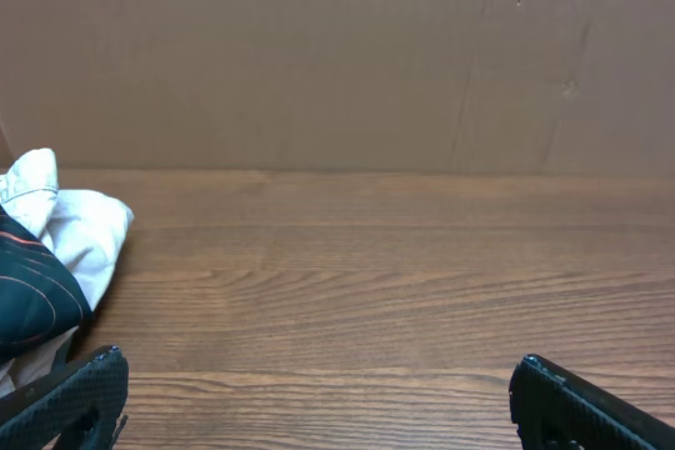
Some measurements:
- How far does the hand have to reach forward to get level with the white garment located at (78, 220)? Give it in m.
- 0.252 m ahead.
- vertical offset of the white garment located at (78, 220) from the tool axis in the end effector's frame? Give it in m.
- Shift 0.081 m down.
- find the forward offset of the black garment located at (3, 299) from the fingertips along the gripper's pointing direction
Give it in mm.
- About 99 mm.
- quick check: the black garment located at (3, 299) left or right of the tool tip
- Left, I think.
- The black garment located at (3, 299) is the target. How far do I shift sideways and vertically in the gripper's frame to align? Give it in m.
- The gripper should go 0.165 m to the left and 0.053 m down.
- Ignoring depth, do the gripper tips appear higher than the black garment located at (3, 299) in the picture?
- No.
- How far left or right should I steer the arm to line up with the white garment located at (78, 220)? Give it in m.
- Estimate: 0.217 m to the left.
